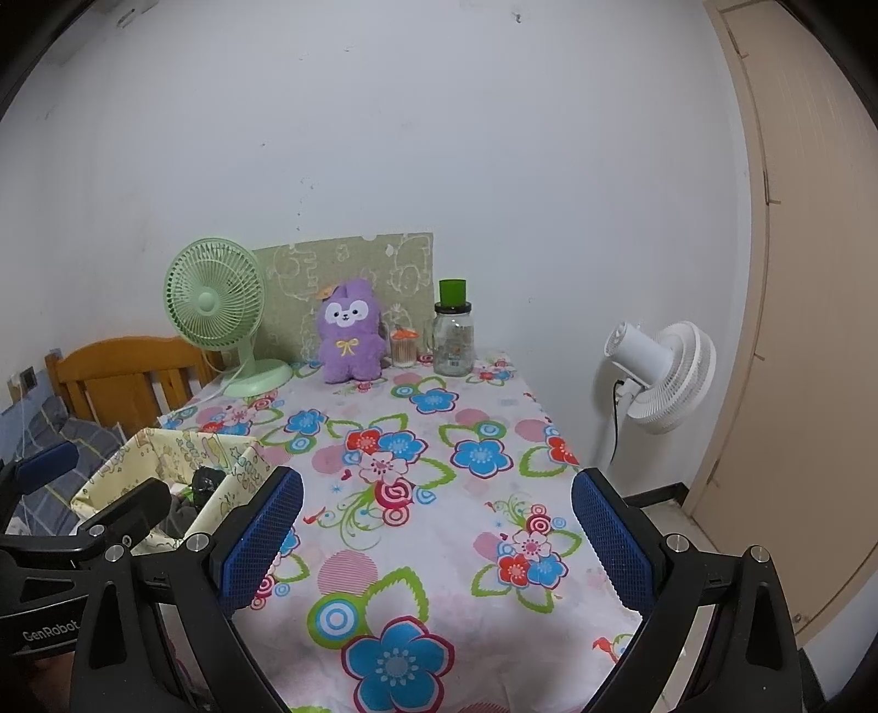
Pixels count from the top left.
How far is the purple plush from where the picture was taken?
A: 64.5 cm
B: 43.6 cm
Answer: A
Please work out how wide the purple plush is.
A: 27.9 cm
B: 12.7 cm
C: 61.3 cm
Answer: B
